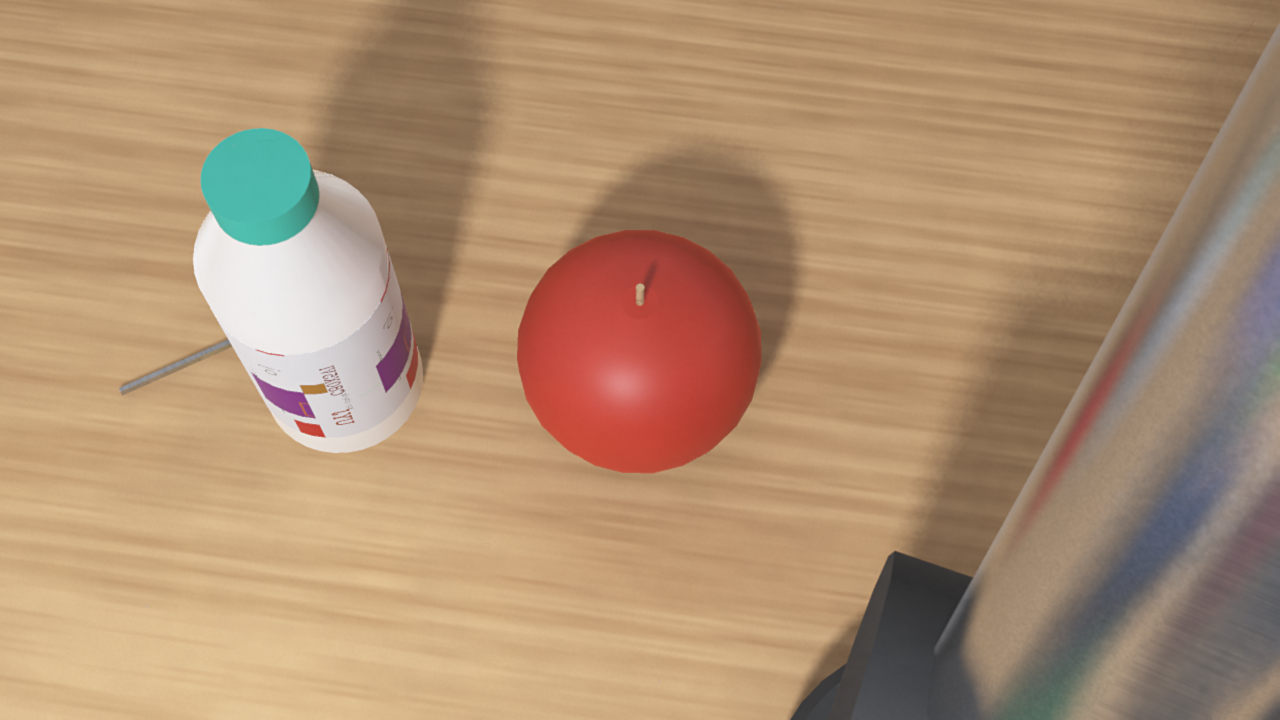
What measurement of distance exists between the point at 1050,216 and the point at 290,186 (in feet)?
0.97

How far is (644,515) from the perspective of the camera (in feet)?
1.73

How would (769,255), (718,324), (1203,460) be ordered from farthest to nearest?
(769,255)
(718,324)
(1203,460)

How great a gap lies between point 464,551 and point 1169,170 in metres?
0.30

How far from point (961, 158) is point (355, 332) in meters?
0.25

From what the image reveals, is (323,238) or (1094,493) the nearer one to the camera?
(1094,493)

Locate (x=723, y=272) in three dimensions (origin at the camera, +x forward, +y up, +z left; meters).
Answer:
(0.496, 0.028, -0.027)

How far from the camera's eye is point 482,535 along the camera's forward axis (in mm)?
524

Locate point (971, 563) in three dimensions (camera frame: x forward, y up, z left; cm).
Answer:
(52.1, -6.9, -11.3)

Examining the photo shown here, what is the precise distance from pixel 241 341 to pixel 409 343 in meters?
0.07

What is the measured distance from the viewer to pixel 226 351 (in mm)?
551

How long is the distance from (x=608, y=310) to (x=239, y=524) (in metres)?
0.15

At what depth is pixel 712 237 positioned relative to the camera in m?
0.57

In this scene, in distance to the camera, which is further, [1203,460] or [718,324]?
[718,324]

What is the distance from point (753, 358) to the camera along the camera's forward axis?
494 mm

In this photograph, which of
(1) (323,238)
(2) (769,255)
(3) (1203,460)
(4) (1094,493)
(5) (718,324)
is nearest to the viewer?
(3) (1203,460)

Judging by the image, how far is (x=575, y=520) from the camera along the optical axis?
526mm

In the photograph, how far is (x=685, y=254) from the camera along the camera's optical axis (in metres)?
0.49

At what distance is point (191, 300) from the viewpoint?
55.9 cm

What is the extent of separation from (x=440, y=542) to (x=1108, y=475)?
317 millimetres

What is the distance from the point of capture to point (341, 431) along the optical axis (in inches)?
20.37

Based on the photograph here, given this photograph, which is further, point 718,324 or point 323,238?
point 718,324

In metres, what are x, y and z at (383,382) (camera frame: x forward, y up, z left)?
(0.502, -0.007, 0.084)
